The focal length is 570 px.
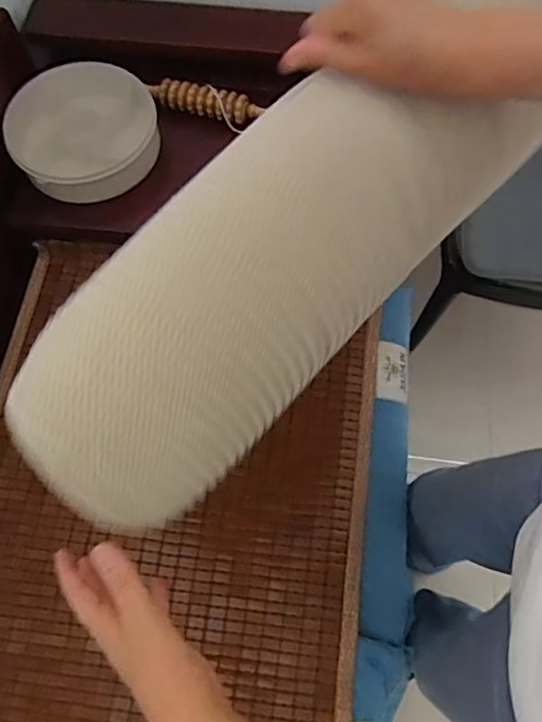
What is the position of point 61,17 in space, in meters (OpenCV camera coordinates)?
(-0.467, -0.765, 1.274)

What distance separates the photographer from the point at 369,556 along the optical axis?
0.99 meters

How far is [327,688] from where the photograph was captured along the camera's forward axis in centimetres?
88.3

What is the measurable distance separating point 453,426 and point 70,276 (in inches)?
52.44

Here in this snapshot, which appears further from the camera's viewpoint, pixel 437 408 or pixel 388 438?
pixel 437 408

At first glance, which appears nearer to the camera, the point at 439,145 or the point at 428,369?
the point at 439,145

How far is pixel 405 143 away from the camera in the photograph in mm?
410

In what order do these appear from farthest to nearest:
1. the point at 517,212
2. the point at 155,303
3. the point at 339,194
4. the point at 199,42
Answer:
1. the point at 199,42
2. the point at 517,212
3. the point at 339,194
4. the point at 155,303

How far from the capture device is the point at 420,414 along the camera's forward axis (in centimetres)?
196.4

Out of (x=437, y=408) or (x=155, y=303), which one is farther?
(x=437, y=408)

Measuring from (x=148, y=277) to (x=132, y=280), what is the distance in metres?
0.01

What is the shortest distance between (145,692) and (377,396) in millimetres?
800

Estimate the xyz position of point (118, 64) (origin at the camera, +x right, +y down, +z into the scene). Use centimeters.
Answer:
(-33.0, -64.5, 124.3)

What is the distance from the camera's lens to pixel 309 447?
102.4cm

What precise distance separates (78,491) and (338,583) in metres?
0.69

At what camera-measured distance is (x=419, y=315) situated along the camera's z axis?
4.048 ft

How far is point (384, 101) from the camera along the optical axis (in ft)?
1.32

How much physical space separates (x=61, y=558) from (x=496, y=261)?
0.98 m

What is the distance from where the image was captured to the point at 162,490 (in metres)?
0.39

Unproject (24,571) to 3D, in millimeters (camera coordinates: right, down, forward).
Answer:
(-411, 351, 959)

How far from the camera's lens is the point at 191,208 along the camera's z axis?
385mm

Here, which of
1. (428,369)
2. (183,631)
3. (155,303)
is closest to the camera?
(155,303)

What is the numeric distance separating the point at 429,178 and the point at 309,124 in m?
0.10
